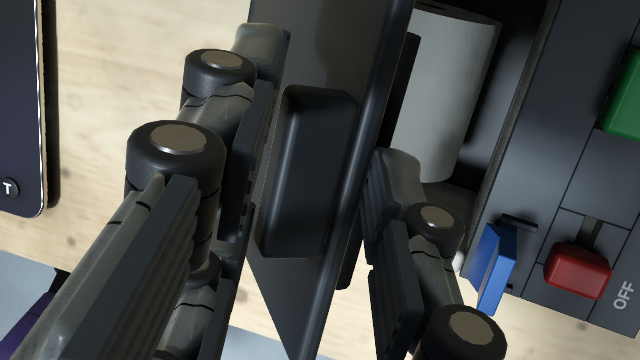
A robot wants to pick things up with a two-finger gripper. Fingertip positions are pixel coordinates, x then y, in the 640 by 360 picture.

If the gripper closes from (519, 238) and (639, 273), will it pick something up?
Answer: No

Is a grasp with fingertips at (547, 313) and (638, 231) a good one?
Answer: Yes

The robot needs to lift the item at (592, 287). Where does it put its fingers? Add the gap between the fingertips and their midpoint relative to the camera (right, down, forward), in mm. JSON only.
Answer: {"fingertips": [[560, 302], [589, 224]], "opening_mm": 39, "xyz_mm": [110, 36, 255]}

